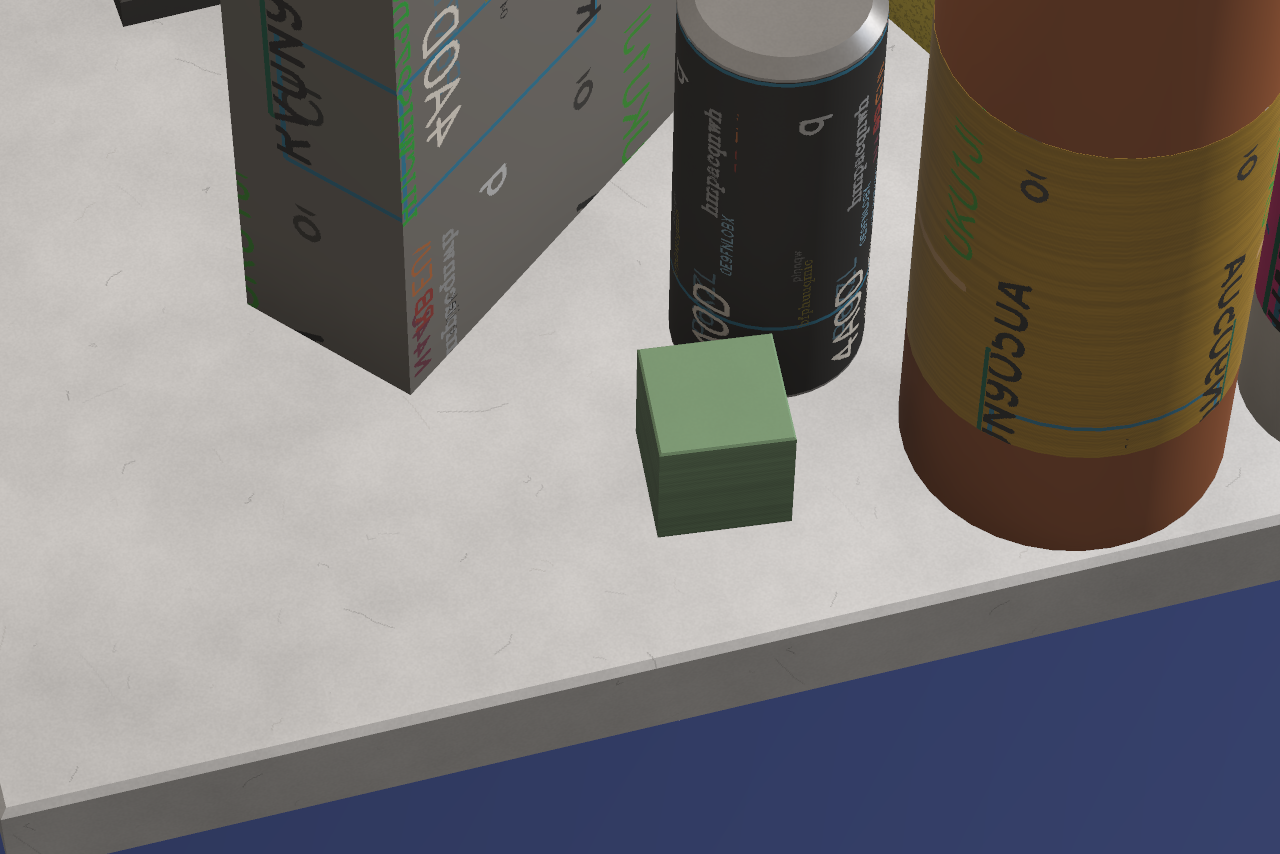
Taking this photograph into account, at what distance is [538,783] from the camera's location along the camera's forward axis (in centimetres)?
189.2

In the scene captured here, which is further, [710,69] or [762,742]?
[762,742]

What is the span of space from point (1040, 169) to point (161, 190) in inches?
11.59

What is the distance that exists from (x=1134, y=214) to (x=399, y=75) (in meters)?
0.18

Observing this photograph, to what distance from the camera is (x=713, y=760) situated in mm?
1900

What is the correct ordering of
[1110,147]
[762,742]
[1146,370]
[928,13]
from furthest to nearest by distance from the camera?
1. [762,742]
2. [928,13]
3. [1146,370]
4. [1110,147]

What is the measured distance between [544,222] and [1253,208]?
0.22m

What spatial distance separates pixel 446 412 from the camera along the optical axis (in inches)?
47.84

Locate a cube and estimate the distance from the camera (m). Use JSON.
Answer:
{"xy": [715, 435], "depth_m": 1.166}

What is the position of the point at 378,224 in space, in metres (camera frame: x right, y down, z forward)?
(-0.067, -0.052, 1.169)

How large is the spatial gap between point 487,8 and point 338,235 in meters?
0.08

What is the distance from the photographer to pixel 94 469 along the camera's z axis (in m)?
1.20

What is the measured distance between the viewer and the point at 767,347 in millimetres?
1184

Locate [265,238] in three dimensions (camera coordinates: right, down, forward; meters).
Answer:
(-0.100, -0.050, 1.208)

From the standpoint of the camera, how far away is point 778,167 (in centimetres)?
114.0

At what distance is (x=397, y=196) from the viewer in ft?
3.79

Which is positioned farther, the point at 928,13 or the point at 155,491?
the point at 928,13

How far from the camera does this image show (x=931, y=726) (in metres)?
1.91
